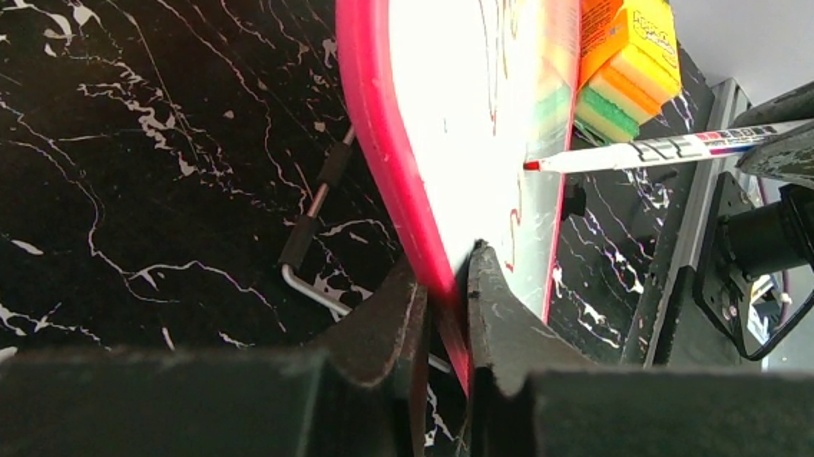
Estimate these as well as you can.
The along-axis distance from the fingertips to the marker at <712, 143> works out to 6.9 centimeters.
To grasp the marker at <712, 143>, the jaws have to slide right.
